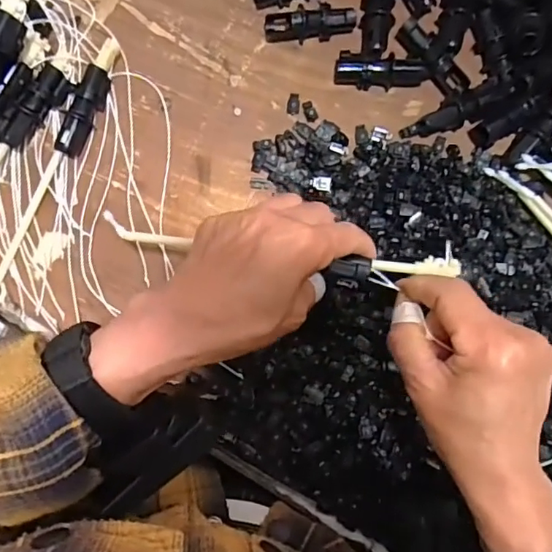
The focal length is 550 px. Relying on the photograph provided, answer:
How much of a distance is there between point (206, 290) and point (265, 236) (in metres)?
0.044

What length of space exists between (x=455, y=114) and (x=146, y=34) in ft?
0.794

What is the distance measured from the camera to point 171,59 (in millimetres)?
424

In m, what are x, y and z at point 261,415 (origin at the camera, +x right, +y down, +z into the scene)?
(-0.010, 0.097, 0.386)

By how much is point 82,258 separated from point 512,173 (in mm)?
325

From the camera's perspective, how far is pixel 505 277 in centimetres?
37.8

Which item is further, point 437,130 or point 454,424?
point 437,130

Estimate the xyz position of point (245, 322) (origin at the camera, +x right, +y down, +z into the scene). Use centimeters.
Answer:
(-1.5, 2.2, 26.8)

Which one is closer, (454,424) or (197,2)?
(454,424)

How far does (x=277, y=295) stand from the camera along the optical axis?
27.7 centimetres

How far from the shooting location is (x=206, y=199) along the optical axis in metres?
0.411

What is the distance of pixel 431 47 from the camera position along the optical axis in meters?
0.409

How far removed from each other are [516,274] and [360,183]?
0.418 ft

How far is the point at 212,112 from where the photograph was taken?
420 mm

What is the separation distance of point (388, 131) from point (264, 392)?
215 millimetres

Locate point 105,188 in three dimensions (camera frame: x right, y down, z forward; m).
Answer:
(-0.127, -0.066, 0.411)

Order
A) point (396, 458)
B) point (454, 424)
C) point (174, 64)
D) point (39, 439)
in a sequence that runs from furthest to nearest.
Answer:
1. point (174, 64)
2. point (396, 458)
3. point (454, 424)
4. point (39, 439)

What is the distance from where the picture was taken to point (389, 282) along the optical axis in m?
0.319

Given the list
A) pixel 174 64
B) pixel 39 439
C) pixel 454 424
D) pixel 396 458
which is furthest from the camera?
pixel 174 64

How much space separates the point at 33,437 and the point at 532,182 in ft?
1.231

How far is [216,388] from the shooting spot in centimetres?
39.0

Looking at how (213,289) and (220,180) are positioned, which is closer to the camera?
(213,289)

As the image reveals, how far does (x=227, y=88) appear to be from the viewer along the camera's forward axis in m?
0.423
